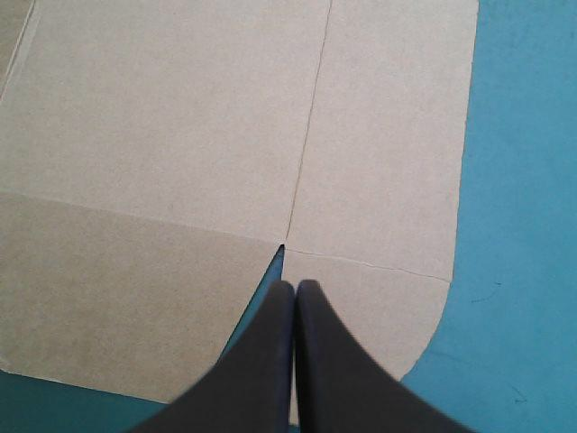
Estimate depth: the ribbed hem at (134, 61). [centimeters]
The camera can't see the ribbed hem from here.
